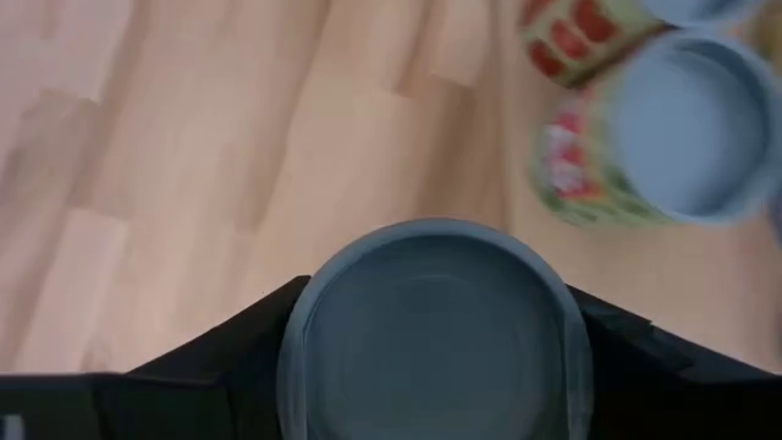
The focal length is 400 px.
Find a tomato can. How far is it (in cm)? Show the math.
Position in the image: (657, 146)
Endpoints: (656, 39), (656, 223)
Apparent size = 223 - 39 = 184 px
True size ~ 6.0 cm
Depth = focal length * true size / apparent size = 400 * 6.0 / 184 = 13.0 cm
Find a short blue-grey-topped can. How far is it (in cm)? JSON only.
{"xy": [435, 353], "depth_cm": 8.7}
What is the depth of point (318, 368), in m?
0.085
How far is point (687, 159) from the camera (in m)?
0.129
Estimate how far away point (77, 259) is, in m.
0.291
